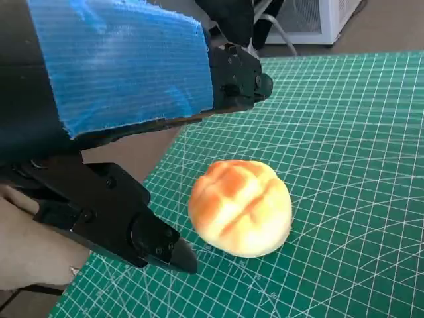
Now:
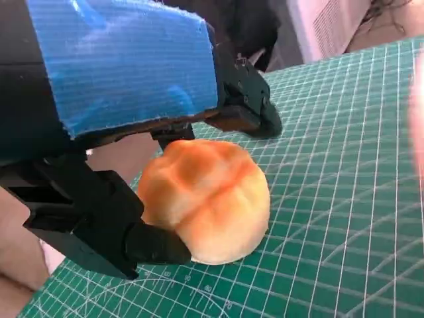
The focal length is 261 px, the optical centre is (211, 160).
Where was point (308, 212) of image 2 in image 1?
[320, 214]
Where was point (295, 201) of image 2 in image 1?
[311, 204]
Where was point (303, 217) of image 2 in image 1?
[316, 218]
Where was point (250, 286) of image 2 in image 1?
[274, 265]
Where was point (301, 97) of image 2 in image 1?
[323, 97]
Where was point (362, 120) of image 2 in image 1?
[373, 137]
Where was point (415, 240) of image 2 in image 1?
[393, 249]
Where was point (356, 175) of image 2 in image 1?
[361, 189]
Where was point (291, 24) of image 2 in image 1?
out of view
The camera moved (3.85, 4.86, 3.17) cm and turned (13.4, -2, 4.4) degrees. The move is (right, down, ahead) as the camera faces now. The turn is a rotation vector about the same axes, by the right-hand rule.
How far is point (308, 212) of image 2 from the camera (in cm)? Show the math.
Match in image 1: (320, 214)
Lens distortion: small
With the camera's turn undone = (320, 214) rotated by (-13.4, 2, -4.4) degrees = (347, 274)
Parallax in y = 274 - 212 = 62 px
Pixels from centre = 274 - 160 = 114 px
Depth = (focal length · move down - pixels from centre · move ahead) / parallax = (261 · 4.86 - 114 · 3.17) / 62 = (1268.46 - 361.38) / 62 = 907.08 / 62 = 14.6 cm
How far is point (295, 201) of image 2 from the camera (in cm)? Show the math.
Match in image 1: (311, 204)
Lens distortion: small
With the camera's turn undone = (311, 204) rotated by (-13.4, 2, -4.4) degrees = (335, 263)
Parallax in y = 263 - 201 = 62 px
Pixels from centre = 263 - 160 = 103 px
Depth = (focal length · move down - pixels from centre · move ahead) / parallax = (261 · 4.86 - 103 · 3.17) / 62 = (1268.46 - 326.51) / 62 = 941.95 / 62 = 15.2 cm
